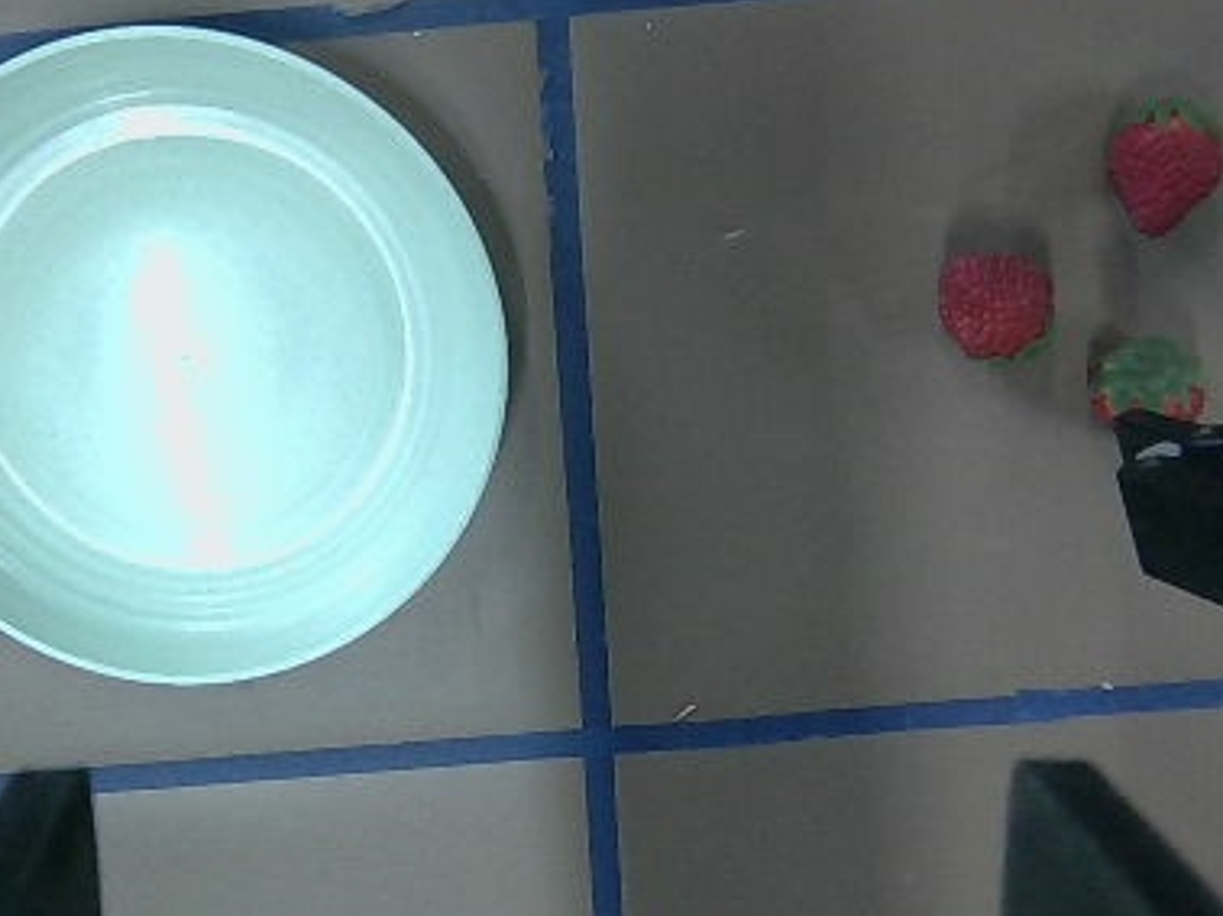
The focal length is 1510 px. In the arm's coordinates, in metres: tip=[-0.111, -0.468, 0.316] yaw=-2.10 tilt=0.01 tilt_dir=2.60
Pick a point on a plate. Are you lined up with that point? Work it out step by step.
Plate: pixel (173, 338)
Going straight down, the gripper lands at: (502, 341)
Offset right in the image: about -0.100 m
Offset up in the image: about 0.001 m
Image right, in the arm's axes = (cos(yaw), sin(yaw)) = (cos(-2.10), sin(-2.10)) = (-0.505, -0.863)
Image up, in the arm's axes = (-sin(yaw), cos(yaw)) = (0.863, -0.505)
Move = offset right * image right + offset up * image up = -0.100 * (-0.505, -0.863) + 0.001 * (0.863, -0.505) = (0.051, 0.086) m
Goal = tip + move = (-0.111, -0.468) + (0.051, 0.086) = (-0.060, -0.382) m
Distance to move = sqrt(0.051^2 + 0.086^2) = 0.100 m
Lined up (within 0.02 m)? 0.100 >= 0.02, so no
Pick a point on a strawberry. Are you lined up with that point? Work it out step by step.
Strawberry: pixel (1166, 156)
Going straight down, the gripper lands at: (502, 341)
Offset right in the image: about 0.186 m
Offset up in the image: about 0.050 m
Image right, in the arm's axes = (cos(yaw), sin(yaw)) = (cos(-2.10), sin(-2.10)) = (-0.505, -0.863)
Image up, in the arm's axes = (-sin(yaw), cos(yaw)) = (0.863, -0.505)
Move = offset right * image right + offset up * image up = 0.186 * (-0.505, -0.863) + 0.050 * (0.863, -0.505) = (-0.051, -0.186) m
Goal = tip + move = (-0.111, -0.468) + (-0.051, -0.186) = (-0.162, -0.654) m
Distance to move = sqrt((-0.051)^2 + (-0.186)^2) = 0.193 m
Lined up (within 0.02 m)? 0.193 >= 0.02, so no
